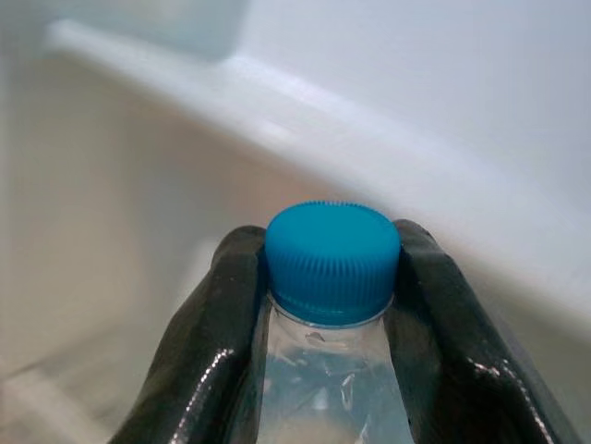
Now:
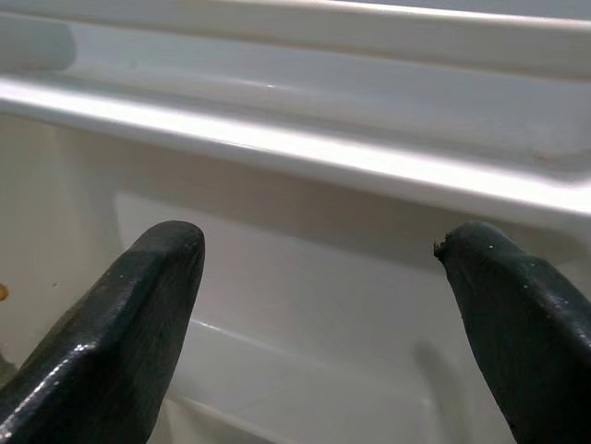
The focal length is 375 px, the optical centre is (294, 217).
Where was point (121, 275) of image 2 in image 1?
on the gripper
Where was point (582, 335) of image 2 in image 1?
on the gripper
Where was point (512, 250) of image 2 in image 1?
on the gripper
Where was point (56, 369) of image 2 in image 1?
on the gripper
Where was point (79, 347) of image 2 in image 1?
on the gripper
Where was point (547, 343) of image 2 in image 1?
on the gripper
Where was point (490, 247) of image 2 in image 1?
on the gripper
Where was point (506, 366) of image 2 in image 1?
on the gripper
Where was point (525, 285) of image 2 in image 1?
on the gripper
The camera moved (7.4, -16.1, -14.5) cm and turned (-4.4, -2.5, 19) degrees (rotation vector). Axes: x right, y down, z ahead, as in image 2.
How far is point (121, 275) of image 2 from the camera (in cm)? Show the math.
Same point in image 1: it moves with the camera, so can't triangulate
Depth ≈ 6.8 cm
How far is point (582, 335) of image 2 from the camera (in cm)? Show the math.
Same point in image 1: it moves with the camera, so can't triangulate
Depth ≈ 5.9 cm
